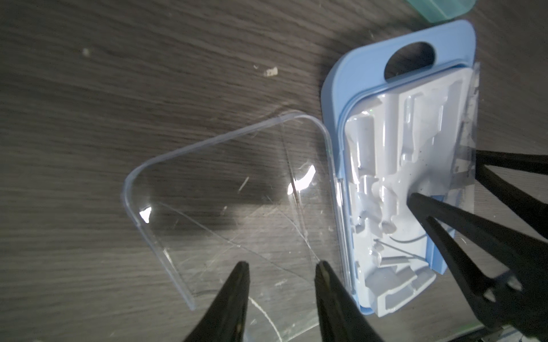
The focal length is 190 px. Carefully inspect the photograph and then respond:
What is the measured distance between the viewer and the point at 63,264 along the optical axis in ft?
0.297

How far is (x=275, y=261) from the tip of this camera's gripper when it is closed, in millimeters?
41

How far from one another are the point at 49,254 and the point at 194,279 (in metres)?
0.067

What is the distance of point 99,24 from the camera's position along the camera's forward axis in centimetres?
7.1

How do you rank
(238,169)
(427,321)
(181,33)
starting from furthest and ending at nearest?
1. (427,321)
2. (238,169)
3. (181,33)

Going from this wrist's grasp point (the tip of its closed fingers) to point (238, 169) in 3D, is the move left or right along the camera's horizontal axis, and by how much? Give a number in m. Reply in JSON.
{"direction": "left", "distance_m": 0.021}

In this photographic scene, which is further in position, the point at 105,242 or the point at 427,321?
the point at 427,321

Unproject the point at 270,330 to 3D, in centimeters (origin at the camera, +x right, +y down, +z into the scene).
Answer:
(-0.5, 12.5, 15.5)

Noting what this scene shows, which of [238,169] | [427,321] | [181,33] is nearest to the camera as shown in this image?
[181,33]

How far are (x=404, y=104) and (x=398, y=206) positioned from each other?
0.063 meters

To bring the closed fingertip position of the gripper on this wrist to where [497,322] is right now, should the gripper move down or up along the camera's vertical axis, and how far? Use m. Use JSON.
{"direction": "down", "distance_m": 0.036}

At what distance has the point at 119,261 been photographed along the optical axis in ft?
0.324

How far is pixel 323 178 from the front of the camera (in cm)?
12.7

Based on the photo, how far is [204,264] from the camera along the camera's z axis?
0.380ft

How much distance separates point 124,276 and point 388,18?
197 millimetres

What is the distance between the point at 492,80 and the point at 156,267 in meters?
0.274

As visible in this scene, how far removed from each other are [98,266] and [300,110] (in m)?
0.129

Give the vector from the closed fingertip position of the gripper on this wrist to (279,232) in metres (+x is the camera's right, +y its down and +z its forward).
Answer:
(0.002, -0.009, 0.033)

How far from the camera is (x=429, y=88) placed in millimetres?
101

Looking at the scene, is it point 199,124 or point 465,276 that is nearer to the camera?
point 199,124

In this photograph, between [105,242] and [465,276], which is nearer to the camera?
[105,242]

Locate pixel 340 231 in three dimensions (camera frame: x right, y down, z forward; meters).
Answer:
(0.047, 0.045, 0.140)

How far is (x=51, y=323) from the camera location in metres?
0.097

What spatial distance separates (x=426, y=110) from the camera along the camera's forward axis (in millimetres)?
106

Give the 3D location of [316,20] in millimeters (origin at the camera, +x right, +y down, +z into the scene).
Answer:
(20, -68, 96)

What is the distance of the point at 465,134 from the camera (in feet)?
0.402

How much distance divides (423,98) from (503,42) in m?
0.118
